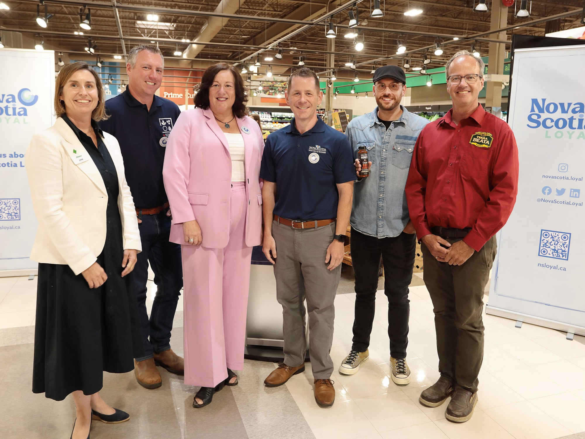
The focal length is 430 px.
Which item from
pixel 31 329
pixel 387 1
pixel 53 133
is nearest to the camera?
pixel 53 133

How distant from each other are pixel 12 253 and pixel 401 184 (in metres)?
4.37

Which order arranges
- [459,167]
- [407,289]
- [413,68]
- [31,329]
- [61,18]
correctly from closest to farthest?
[459,167] → [407,289] → [31,329] → [61,18] → [413,68]

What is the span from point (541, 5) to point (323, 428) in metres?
14.5

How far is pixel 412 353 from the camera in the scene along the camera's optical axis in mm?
3180

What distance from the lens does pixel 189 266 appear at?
2.45 metres

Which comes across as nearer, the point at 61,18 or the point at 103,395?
the point at 103,395

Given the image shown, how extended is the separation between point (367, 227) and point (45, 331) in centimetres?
179

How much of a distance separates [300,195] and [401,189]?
63cm

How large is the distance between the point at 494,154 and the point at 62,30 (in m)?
18.3

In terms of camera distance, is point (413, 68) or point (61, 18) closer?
point (61, 18)

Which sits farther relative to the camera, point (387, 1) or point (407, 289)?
point (387, 1)

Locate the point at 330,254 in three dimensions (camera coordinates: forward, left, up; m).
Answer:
(2.48, -0.22, -0.20)

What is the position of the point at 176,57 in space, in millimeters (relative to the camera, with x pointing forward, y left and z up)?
(17547, 4709, 6558)

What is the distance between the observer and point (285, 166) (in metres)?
2.44

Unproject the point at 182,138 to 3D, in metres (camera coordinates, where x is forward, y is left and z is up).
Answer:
(2.33, 0.59, 0.44)

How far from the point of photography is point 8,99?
4.62m

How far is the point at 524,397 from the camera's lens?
2676 mm

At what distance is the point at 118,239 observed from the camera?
7.00ft

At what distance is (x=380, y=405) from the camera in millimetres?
2566

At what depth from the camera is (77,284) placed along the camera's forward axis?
1.97 meters

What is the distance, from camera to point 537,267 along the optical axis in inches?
143

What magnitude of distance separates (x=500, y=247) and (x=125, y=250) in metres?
3.10
